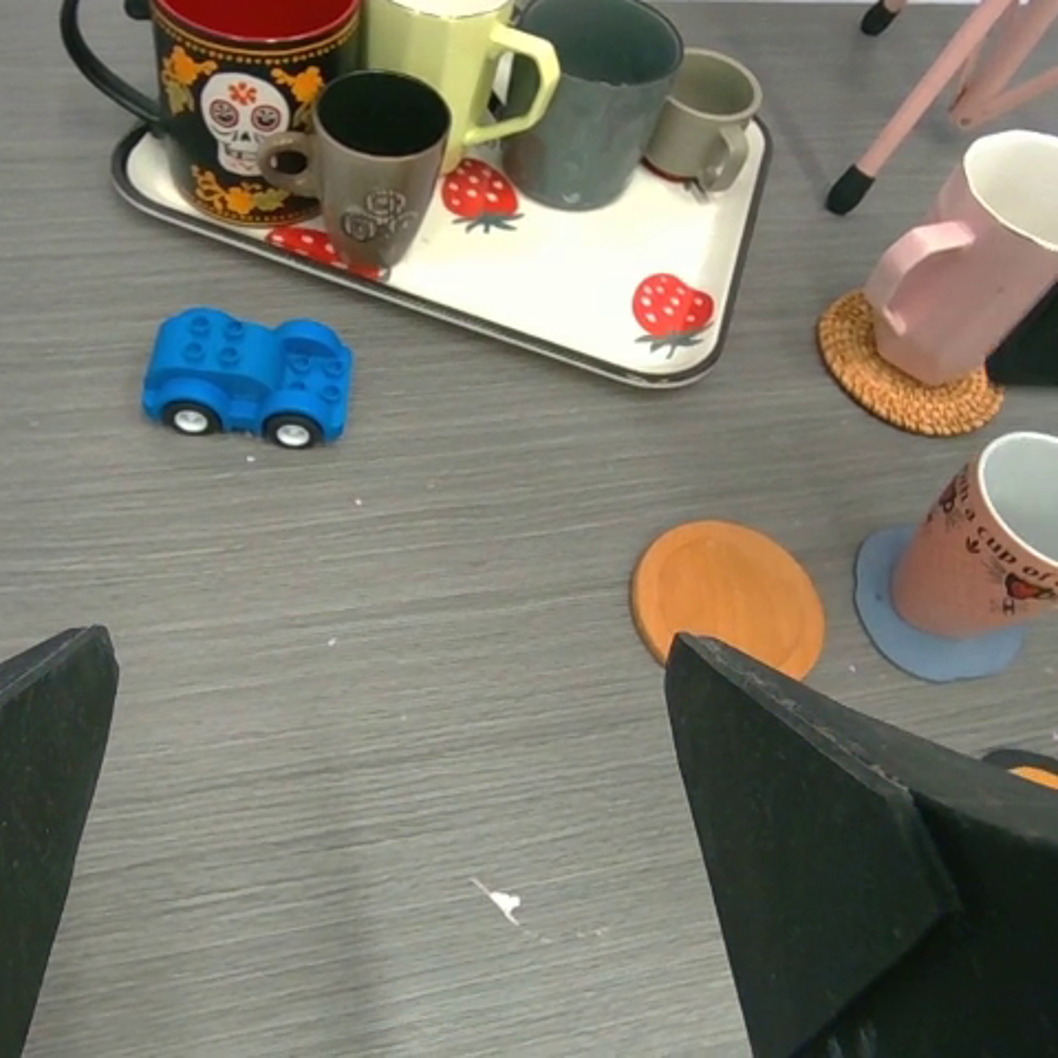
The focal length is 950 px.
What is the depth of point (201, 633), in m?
0.408
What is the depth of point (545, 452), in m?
0.478
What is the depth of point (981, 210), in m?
0.430
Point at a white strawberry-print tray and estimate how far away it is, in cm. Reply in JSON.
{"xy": [596, 287], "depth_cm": 53.7}
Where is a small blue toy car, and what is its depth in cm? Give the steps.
Location: (239, 375)
Endpoints: (151, 364), (349, 391)
Apparent span = sqrt((349 - 151)^2 + (391 - 364)^2) = 200 px
Actual span: about 9.3 cm
Distance from the camera = focal length * actual span / apparent span = 950 * 9.3 / 200 = 44.2 cm
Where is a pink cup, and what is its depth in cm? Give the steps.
Location: (986, 556)
Endpoints: (996, 439), (1037, 613)
Apparent span = sqrt((1037 - 996)^2 + (613 - 439)^2) = 179 px
Actual span: about 7.3 cm
Distance from the camera = focal length * actual span / apparent span = 950 * 7.3 / 179 = 38.7 cm
